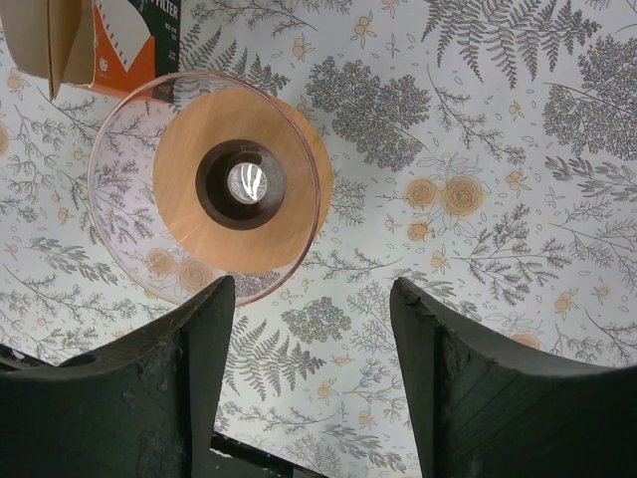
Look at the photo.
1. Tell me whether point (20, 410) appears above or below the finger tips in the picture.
below
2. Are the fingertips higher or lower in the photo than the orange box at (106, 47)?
lower
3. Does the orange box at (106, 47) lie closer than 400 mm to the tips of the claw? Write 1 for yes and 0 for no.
1
